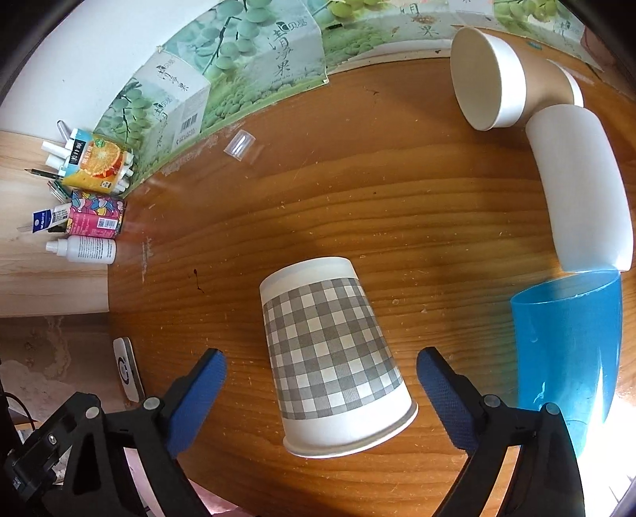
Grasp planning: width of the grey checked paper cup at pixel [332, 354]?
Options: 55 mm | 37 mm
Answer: 55 mm
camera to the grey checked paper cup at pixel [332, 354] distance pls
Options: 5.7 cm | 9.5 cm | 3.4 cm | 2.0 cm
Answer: 9.5 cm
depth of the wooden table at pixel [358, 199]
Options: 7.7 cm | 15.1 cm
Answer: 15.1 cm
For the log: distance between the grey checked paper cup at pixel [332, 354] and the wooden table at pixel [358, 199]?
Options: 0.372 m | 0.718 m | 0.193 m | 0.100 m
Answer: 0.100 m
